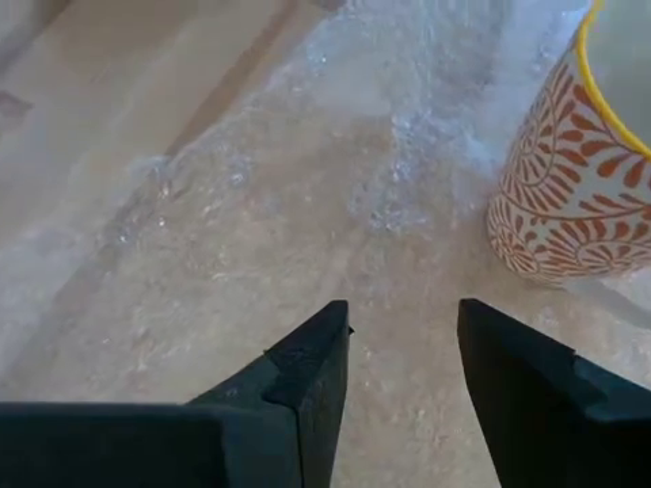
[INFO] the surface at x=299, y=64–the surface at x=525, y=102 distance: 0.142 m
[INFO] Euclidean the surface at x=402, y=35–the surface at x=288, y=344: 0.261 m
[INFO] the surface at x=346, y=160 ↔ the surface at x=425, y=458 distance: 0.150 m
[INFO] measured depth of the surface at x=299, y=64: 0.265 m
